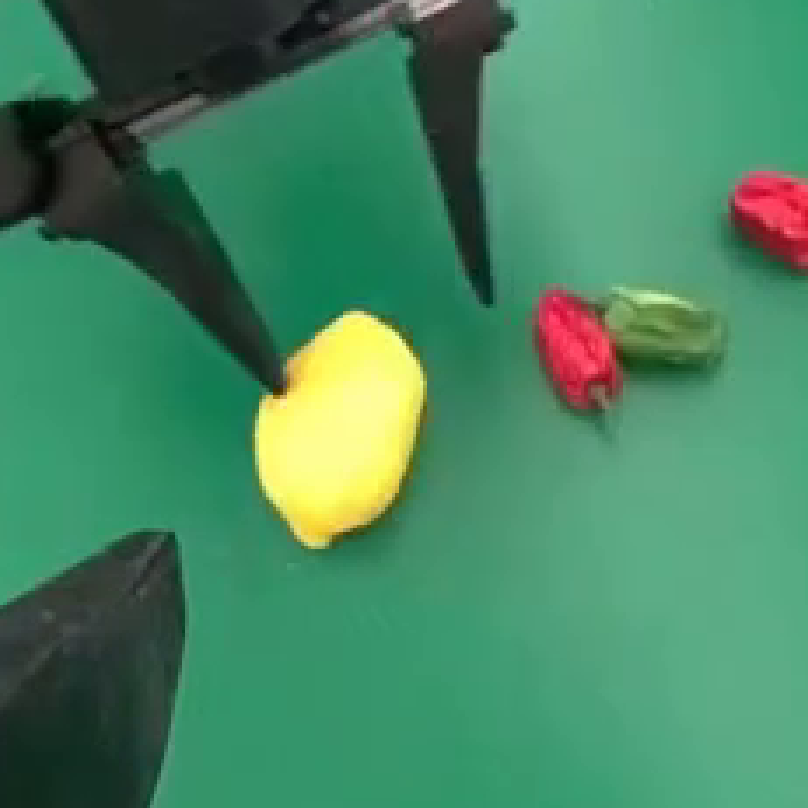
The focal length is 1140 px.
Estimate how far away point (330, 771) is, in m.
0.34
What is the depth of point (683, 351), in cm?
36.0
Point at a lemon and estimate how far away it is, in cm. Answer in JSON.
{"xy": [341, 424], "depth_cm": 34.0}
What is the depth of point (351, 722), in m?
0.34
